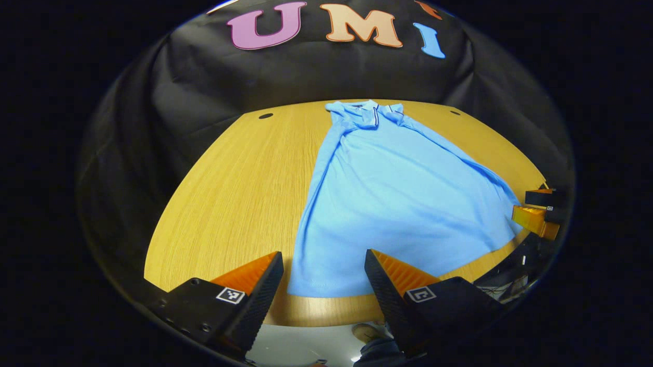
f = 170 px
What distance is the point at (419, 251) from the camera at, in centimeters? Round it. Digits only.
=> 14
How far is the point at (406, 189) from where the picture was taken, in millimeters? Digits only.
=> 209
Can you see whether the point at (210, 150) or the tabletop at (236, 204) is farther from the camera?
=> point at (210, 150)
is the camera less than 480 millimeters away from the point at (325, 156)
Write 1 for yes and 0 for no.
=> 1
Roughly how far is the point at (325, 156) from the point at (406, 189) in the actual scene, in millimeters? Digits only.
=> 141
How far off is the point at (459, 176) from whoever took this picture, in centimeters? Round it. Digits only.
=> 21
